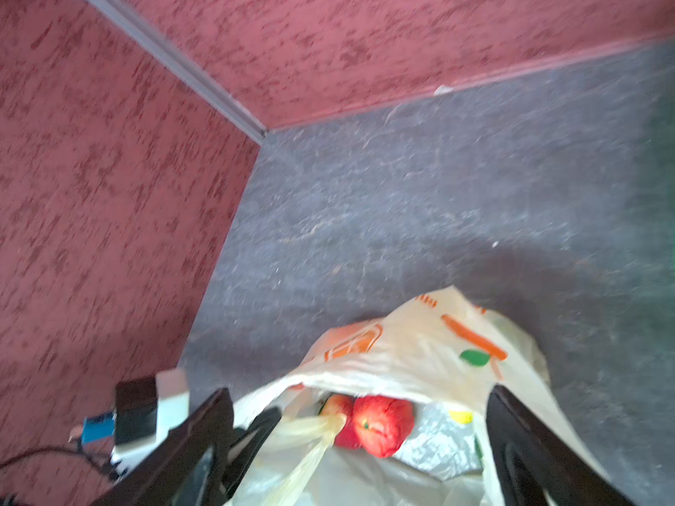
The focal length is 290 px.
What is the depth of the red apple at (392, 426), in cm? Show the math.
Physical span ~ 7.4 cm
Edge pixels: (354, 426), (413, 426)
Apparent span = 413 - 354 = 59 px
Distance = focal length * physical span / apparent span = 290 * 7.4 / 59 = 36.4 cm
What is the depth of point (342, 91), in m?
0.67
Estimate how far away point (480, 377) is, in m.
0.20
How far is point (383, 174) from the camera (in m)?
0.56
